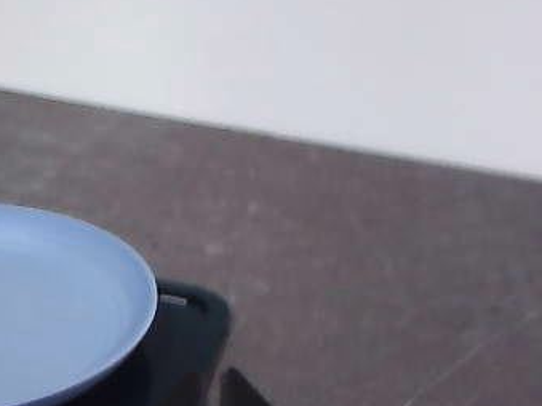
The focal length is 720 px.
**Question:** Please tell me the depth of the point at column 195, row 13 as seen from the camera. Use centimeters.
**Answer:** That's 71.2 cm.

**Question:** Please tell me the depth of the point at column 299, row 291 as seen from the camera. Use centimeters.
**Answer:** That's 46.3 cm.

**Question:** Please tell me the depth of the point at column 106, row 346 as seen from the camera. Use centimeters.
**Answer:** That's 35.3 cm.

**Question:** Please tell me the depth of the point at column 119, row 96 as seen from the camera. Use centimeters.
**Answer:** That's 75.4 cm.

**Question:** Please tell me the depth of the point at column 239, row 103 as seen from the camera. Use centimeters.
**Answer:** That's 74.3 cm.

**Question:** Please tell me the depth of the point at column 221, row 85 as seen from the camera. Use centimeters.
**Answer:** That's 73.9 cm.

